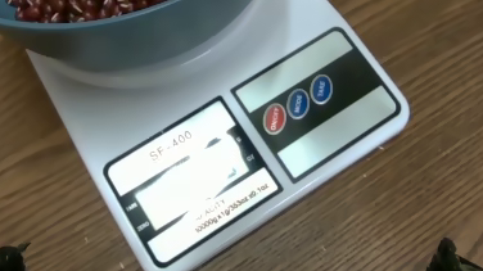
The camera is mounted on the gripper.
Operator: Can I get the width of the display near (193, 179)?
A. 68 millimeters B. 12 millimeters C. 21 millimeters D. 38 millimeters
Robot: A
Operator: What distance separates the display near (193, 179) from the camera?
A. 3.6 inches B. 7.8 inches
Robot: B
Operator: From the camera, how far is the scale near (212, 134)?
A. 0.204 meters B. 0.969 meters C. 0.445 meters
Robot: A
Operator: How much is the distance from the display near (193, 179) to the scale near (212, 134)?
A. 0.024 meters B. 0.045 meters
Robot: A
